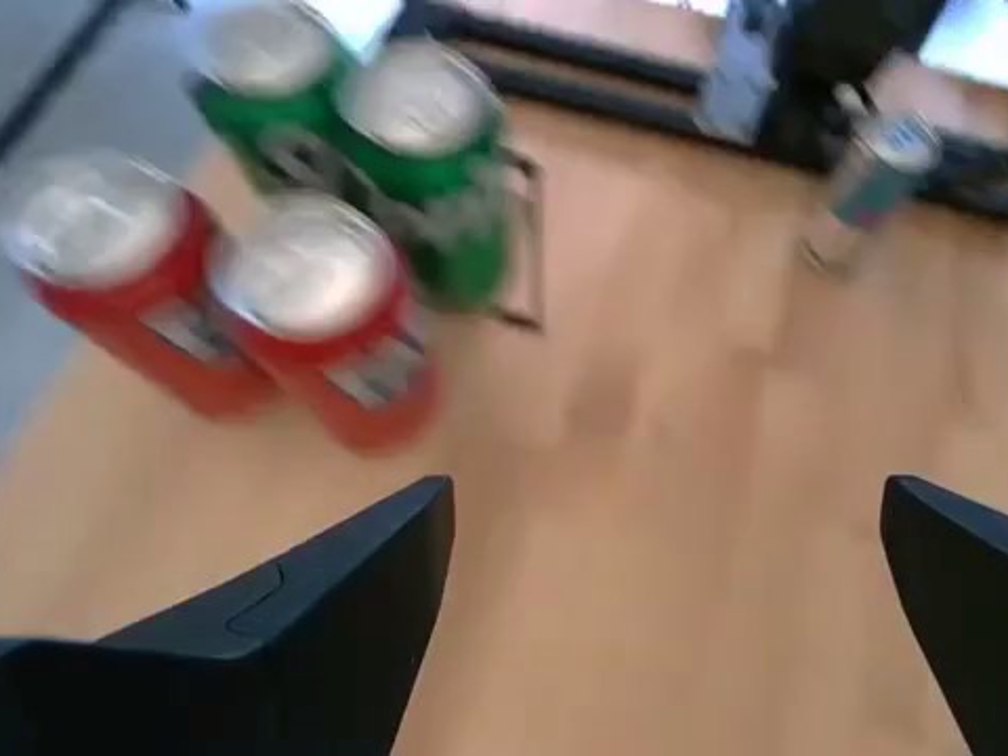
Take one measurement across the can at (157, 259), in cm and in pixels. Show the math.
Real size ~ 6.2 cm
Opposite edges: (98, 344), (198, 201)
Apparent size = sqrt((198 - 98)**2 + (344 - 201)**2) = 174 px
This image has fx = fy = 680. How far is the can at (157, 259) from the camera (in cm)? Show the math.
Distance from the camera = focal length * real size / apparent size = 680 * 6.2 / 174 = 24.2 cm
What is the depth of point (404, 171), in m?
0.258
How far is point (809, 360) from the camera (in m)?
0.537
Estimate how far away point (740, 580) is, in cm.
46.4
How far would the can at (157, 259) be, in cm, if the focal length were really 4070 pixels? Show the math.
Distance from the camera = focal length * real size / apparent size = 4070 * 6.2 / 174 = 145.0 cm
